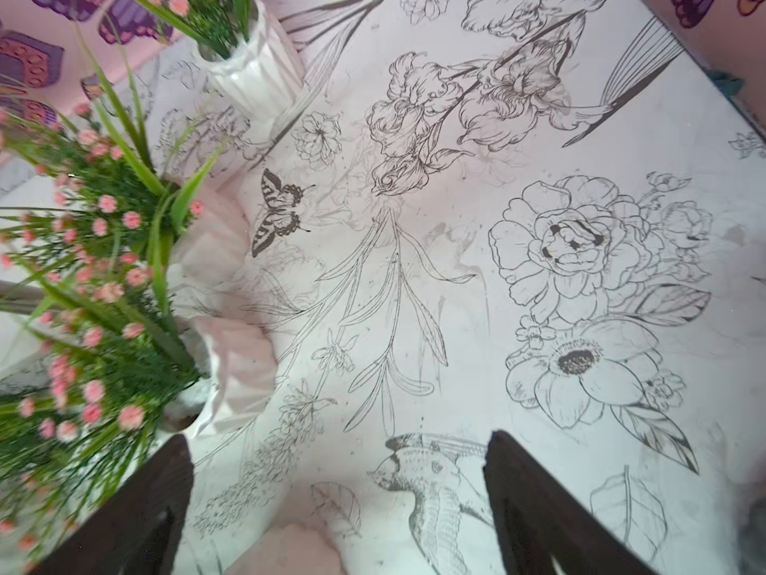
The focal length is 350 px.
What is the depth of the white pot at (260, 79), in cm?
34.6
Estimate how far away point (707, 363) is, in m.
0.228
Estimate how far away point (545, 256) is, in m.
0.274
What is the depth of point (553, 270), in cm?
27.0
